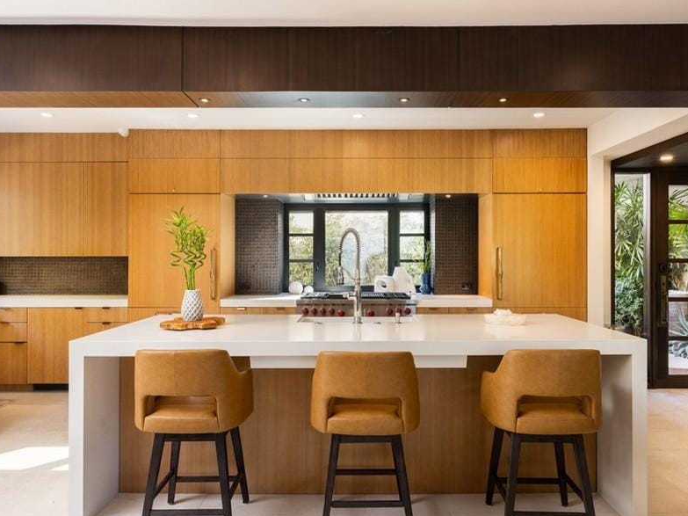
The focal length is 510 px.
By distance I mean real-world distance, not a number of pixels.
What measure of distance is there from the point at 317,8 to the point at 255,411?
211cm

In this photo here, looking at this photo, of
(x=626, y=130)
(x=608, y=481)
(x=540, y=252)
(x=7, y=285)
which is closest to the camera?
(x=608, y=481)

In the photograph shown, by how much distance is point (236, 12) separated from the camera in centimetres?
264

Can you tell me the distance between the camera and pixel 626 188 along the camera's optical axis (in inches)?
210

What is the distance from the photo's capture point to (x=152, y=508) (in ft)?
7.91

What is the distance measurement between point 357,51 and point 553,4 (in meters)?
1.00

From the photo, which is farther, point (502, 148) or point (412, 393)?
point (502, 148)

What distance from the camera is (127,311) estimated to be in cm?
493

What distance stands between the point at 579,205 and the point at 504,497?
3.28m

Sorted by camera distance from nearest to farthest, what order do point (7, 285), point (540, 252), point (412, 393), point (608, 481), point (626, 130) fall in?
point (412, 393), point (608, 481), point (626, 130), point (540, 252), point (7, 285)

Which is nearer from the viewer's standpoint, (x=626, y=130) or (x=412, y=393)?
(x=412, y=393)

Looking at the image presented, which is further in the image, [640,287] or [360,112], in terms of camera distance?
[640,287]

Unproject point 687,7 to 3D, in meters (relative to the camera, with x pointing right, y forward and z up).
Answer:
(1.71, 2.53, 1.24)

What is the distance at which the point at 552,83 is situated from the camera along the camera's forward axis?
2.73 metres

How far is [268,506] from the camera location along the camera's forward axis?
260 cm

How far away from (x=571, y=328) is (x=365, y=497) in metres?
1.45

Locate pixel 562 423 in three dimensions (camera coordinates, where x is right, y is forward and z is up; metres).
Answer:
(0.95, 2.18, -0.72)

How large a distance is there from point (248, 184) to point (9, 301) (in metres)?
2.59

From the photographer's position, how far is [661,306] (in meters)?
5.08

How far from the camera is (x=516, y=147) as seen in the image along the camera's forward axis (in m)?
4.80

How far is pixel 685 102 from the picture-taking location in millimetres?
2866

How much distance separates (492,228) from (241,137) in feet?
8.26

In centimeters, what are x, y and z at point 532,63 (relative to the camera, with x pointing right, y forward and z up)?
(101, 274, 104)
